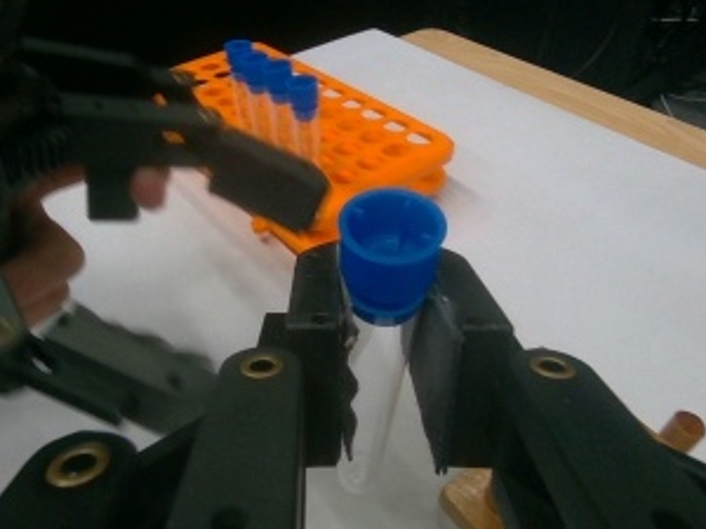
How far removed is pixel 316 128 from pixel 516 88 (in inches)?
13.30

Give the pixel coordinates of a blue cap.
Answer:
[394, 255]

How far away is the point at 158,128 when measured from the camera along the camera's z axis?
0.155 m

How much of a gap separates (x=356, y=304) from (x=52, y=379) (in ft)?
0.261

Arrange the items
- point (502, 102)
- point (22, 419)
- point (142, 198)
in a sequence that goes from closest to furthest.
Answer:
point (142, 198)
point (22, 419)
point (502, 102)

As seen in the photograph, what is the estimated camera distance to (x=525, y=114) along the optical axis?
1.490 feet

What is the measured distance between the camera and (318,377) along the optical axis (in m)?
0.070

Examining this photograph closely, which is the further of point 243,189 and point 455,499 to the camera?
point 455,499

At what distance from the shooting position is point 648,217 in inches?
13.90

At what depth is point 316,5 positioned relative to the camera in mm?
1369

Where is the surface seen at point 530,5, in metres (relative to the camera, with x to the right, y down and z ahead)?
(0.482, -0.706, 1.407)

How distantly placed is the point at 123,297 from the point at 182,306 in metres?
0.040

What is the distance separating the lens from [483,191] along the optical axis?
376 millimetres

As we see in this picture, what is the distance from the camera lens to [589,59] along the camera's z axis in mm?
1426

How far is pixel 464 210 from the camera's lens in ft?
1.182

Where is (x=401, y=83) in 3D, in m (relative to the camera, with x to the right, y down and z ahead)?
(0.046, -0.178, 0.502)

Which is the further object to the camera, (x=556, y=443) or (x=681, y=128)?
(x=681, y=128)

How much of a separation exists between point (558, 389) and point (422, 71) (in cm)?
50.6
